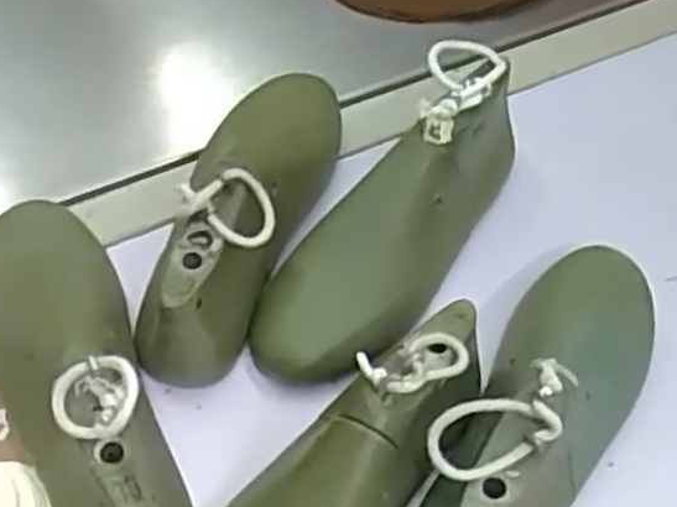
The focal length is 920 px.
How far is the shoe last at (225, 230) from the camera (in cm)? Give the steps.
Opposite edges: (312, 73), (155, 379)
Real size ≈ 20.5 cm
Size in the image = √((312 - 155)² + (379 - 73)²) = 344 px
Distance from the camera = focal length × real size / size in the image = 920 × 20.5 / 344 = 54.8 cm
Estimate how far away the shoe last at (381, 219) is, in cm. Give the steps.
Opposite edges: (509, 109), (258, 368)
Real size ≈ 21.1 cm
Size in the image = √((509 - 258)² + (368 - 109)²) = 361 px
Distance from the camera = focal length × real size / size in the image = 920 × 21.1 / 361 = 53.8 cm
